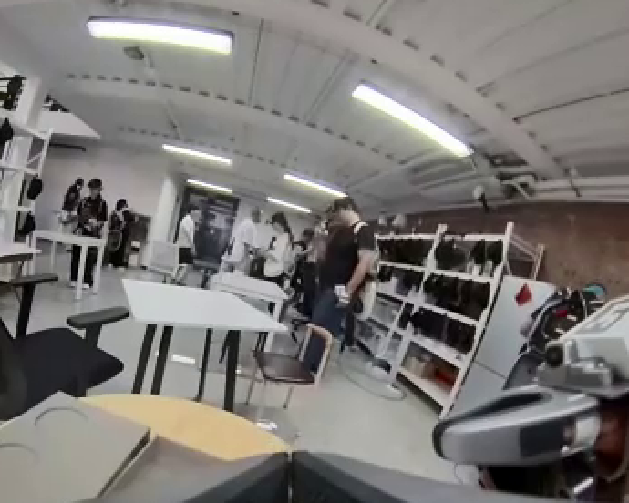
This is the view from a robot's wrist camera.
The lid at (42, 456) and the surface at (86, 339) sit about 28.9 inches from each other.
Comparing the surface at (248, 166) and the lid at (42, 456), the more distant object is the surface at (248, 166).
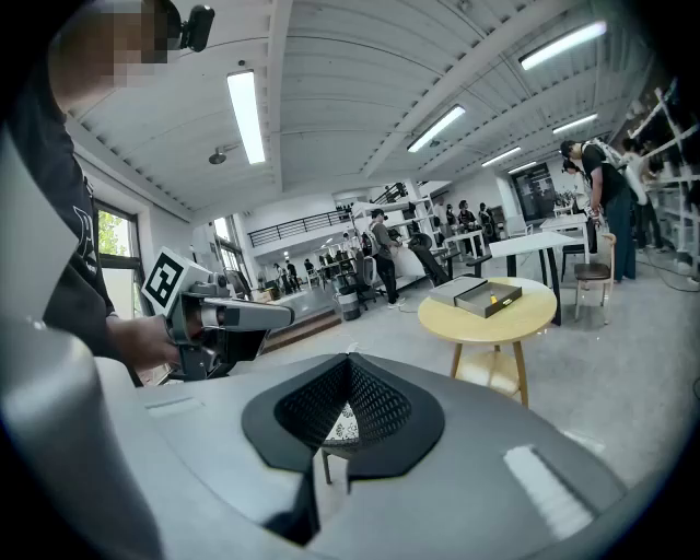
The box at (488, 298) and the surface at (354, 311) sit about 93.1 inches from each other.
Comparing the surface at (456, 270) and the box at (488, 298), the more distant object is the surface at (456, 270).
